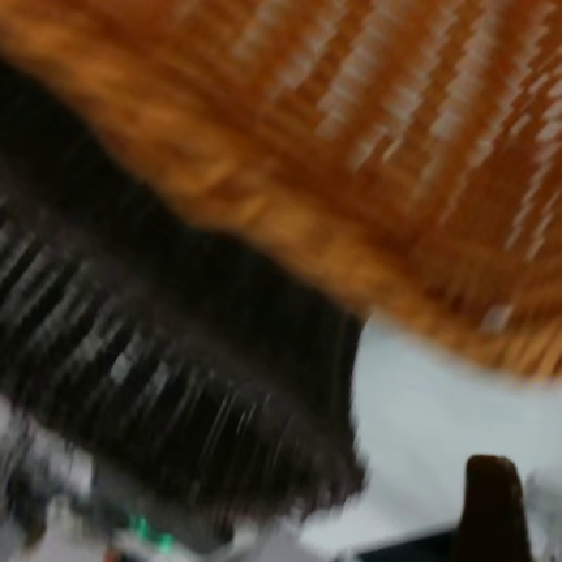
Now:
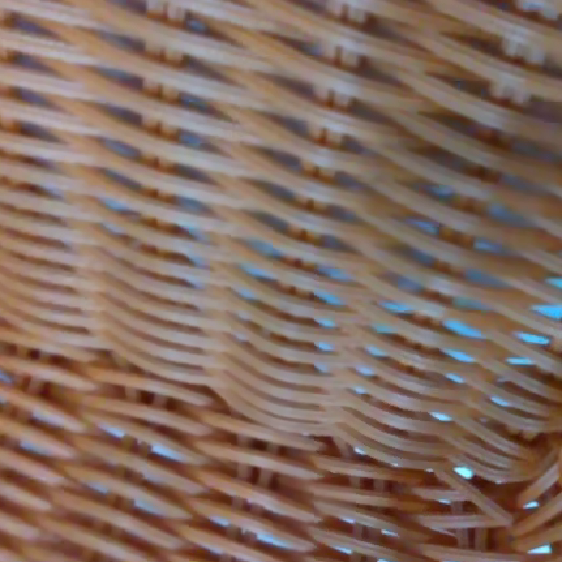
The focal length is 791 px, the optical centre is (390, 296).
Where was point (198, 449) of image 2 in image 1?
out of view
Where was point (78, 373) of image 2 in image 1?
out of view
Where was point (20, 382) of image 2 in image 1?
out of view
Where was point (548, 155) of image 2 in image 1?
out of view
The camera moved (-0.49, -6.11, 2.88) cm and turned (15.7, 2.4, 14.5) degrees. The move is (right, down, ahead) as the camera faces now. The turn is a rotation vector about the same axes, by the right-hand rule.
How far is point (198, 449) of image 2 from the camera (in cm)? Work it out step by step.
Same point in image 1: out of view, so can't triangulate
Estimated depth ≈ 18.1 cm
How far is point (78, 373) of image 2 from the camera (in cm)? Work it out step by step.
Same point in image 1: out of view, so can't triangulate
Estimated depth ≈ 18.5 cm
